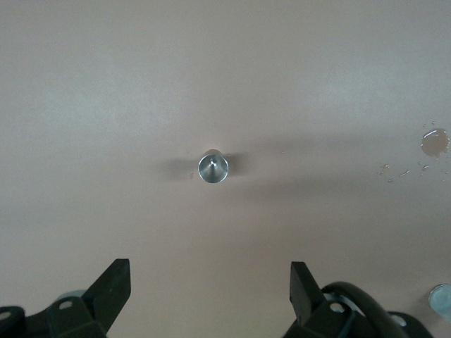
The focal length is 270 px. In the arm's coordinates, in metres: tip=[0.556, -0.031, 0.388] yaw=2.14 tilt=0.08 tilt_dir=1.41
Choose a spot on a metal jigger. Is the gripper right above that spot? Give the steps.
Metal jigger: pixel (213, 165)
Spot straight below the gripper: (210, 175)
Offset right in the image ~ 0.007 m
Offset up in the image ~ 0.033 m
Image right, in the arm's axes = (cos(yaw), sin(yaw)) = (cos(2.14), sin(2.14)) = (-0.539, 0.842)
Image up, in the arm's axes = (-sin(yaw), cos(yaw)) = (-0.842, -0.539)
Move = offset right * image right + offset up * image up = 0.007 * (-0.539, 0.842) + 0.033 * (-0.842, -0.539) = (-0.032, -0.012) m
Target = tip + move = (0.556, -0.031) + (-0.032, -0.012) = (0.524, -0.043) m
Distance to move = sqrt((-0.032)**2 + (-0.012)**2) = 0.034 m
Lined up (within 0.02 m)? 0.034 >= 0.02, so no
